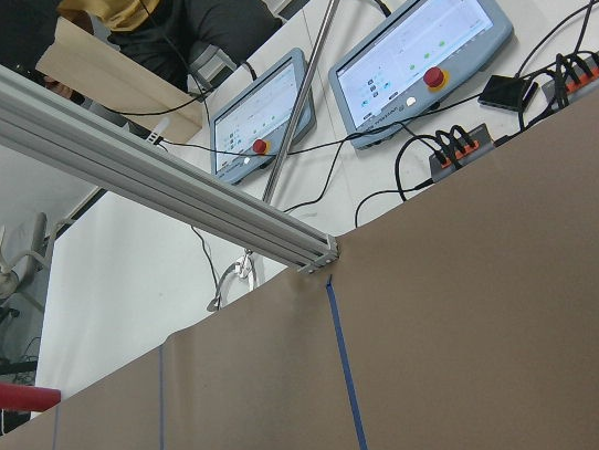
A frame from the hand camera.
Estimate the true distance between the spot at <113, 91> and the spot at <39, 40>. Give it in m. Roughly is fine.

About 0.18 m, straight-line.

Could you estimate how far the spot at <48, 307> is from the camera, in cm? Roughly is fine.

The spot at <48, 307> sits about 162 cm away.

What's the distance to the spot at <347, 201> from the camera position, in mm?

About 885 mm.

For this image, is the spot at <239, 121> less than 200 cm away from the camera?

yes

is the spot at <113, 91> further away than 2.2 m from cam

no

